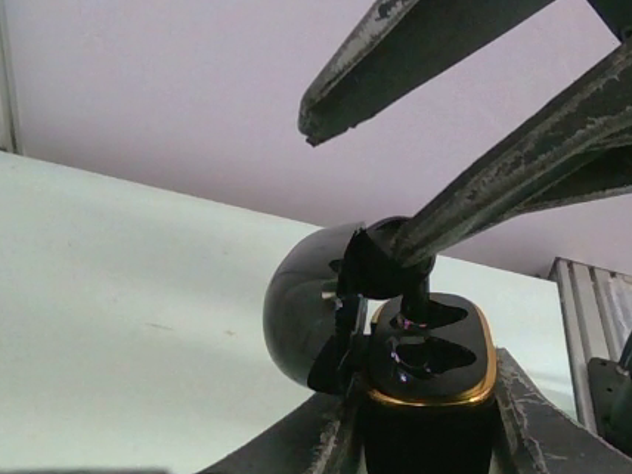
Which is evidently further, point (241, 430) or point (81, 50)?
point (81, 50)

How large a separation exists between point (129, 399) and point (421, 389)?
17.99 inches

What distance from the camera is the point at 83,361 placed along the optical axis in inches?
21.64

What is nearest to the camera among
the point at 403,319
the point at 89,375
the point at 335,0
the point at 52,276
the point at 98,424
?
the point at 403,319

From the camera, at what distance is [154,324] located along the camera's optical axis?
1.968ft

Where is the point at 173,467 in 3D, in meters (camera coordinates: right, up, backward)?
(-0.098, -0.163, -0.464)

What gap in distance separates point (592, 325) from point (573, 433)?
65.3cm

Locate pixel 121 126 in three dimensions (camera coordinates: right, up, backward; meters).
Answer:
(-0.233, 0.135, -0.860)

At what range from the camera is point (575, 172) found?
0.125 meters

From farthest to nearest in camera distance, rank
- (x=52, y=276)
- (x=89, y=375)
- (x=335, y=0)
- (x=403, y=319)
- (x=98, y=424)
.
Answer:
1. (x=335, y=0)
2. (x=52, y=276)
3. (x=89, y=375)
4. (x=98, y=424)
5. (x=403, y=319)

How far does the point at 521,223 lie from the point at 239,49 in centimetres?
39.7

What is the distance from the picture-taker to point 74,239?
2.312ft

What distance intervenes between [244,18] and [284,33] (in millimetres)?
46

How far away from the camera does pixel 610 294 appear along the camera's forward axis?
28.97 inches

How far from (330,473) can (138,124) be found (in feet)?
2.686

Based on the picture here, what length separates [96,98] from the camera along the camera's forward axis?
850mm

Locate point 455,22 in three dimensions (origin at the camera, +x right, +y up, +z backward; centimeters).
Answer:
(2.6, 4.0, -11.9)

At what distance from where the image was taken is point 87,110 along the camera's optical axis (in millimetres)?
860

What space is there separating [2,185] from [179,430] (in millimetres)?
424

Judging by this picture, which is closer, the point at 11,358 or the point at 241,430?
the point at 241,430

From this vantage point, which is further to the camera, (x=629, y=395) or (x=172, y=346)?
(x=172, y=346)

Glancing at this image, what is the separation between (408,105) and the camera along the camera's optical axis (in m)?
0.754

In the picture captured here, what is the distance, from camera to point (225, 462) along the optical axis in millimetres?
86
